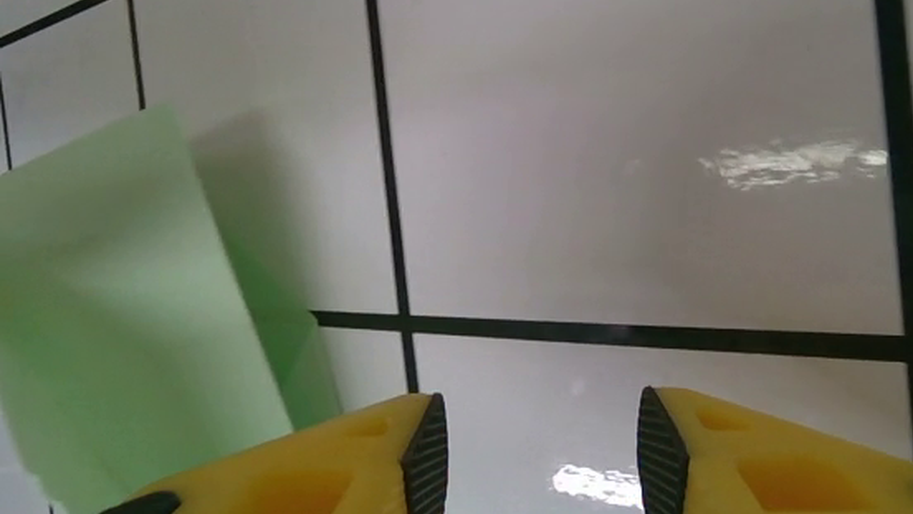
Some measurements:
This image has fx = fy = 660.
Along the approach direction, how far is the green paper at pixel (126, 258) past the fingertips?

6.2 centimeters.

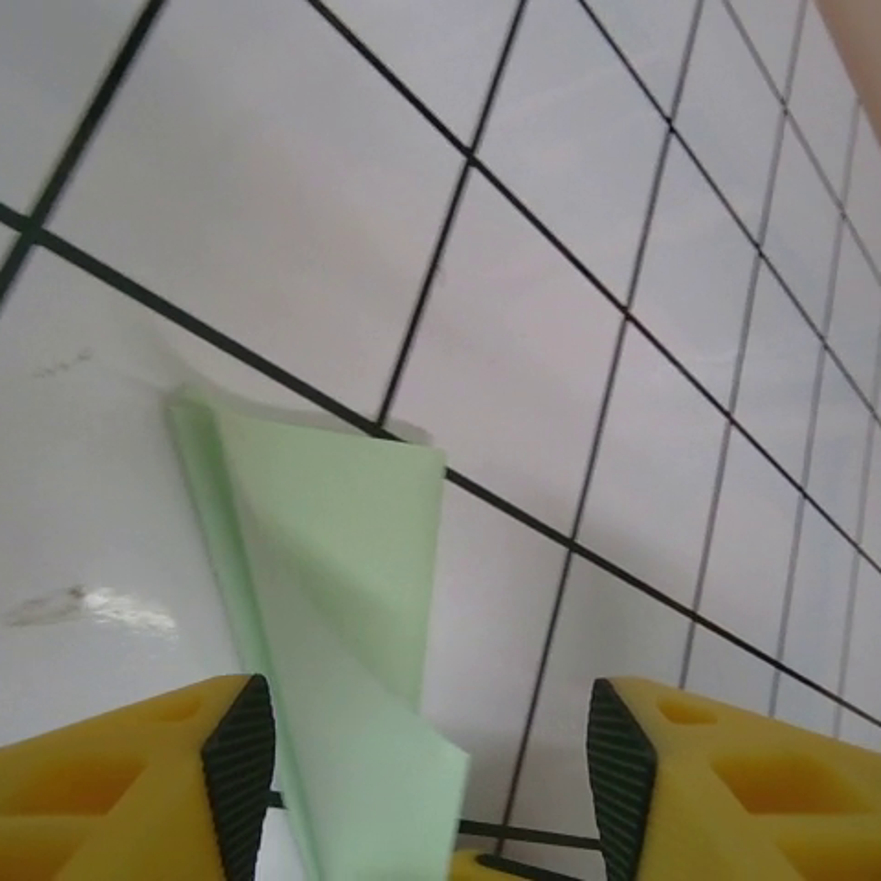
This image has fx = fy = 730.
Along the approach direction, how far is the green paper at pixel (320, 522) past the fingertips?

9.6 centimeters.

